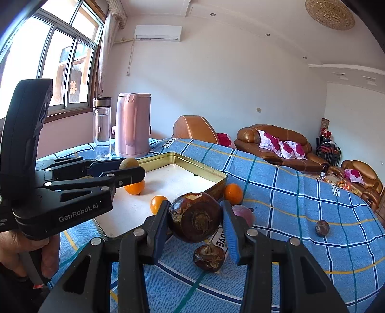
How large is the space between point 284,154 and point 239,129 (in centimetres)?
100.7

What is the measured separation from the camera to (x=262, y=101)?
8.480ft

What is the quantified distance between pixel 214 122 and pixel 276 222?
8.355 feet

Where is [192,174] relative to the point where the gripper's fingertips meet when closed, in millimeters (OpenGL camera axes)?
(-6, 12, -278)

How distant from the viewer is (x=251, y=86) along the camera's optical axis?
95.93 inches

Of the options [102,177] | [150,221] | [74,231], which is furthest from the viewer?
[74,231]

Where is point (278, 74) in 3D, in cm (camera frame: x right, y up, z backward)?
(185.0, 200.1, -236.9)

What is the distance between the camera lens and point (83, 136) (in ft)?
5.121

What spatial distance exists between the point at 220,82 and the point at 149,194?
8.630ft

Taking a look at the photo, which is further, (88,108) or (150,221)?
(88,108)

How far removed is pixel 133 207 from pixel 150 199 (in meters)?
0.041

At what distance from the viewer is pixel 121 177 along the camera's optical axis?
0.133m

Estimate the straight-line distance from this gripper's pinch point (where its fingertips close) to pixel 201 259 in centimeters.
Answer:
9.0

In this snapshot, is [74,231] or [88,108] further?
[88,108]

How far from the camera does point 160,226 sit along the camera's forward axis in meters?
0.087

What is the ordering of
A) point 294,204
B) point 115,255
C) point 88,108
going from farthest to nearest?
point 88,108 → point 294,204 → point 115,255

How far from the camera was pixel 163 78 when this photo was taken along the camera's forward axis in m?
2.172

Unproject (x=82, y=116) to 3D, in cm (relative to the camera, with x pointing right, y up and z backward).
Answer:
(-146.3, 64.7, -143.6)

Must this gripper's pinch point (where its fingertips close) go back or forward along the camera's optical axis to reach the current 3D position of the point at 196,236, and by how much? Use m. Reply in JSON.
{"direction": "back", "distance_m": 0.031}

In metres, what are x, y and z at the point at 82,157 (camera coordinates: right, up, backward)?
(-0.144, 0.010, -0.150)

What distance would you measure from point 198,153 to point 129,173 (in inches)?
14.20

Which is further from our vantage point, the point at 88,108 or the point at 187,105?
the point at 187,105

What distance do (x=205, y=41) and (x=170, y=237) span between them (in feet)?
9.638

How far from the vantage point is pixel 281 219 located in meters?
0.267

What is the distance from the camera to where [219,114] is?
258.5 cm

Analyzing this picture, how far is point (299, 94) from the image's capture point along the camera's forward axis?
8.543 ft

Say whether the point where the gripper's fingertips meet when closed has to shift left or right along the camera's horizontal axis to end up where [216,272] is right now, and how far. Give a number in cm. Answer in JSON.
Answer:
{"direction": "right", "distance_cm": 3.0}
